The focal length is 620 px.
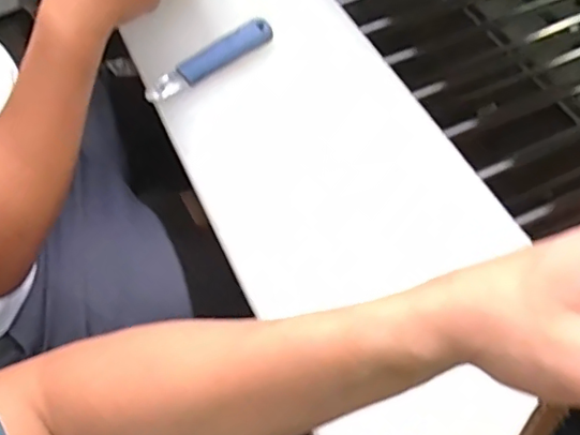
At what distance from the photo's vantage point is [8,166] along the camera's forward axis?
1.565 ft

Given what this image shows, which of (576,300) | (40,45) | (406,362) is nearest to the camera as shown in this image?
(576,300)

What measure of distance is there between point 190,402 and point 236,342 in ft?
0.125

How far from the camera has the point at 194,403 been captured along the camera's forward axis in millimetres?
323

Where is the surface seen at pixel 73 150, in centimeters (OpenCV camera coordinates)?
(-17.9, -5.6, 50.8)

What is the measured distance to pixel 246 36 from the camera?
670mm

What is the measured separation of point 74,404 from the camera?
32.6 centimetres

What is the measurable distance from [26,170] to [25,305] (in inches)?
8.94

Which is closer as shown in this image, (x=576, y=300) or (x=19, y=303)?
(x=576, y=300)

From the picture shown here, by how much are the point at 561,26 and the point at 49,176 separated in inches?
37.00

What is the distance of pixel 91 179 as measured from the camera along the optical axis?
0.732 meters

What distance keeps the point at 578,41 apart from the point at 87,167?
0.851 meters

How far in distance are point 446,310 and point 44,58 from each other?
37.8cm

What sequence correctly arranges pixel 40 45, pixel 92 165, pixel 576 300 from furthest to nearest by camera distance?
pixel 92 165, pixel 40 45, pixel 576 300

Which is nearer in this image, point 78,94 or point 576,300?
point 576,300

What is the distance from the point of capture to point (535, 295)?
26.0cm

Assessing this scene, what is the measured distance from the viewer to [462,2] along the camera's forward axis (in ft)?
3.779

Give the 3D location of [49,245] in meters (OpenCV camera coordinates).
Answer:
(-0.260, 0.030, 0.670)

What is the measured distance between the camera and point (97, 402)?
0.325 m

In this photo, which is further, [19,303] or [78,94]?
[19,303]

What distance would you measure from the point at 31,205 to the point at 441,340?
1.143 ft

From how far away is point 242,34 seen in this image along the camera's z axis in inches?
26.38

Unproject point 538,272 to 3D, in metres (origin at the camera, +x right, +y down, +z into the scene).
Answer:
(0.104, 0.023, 0.264)
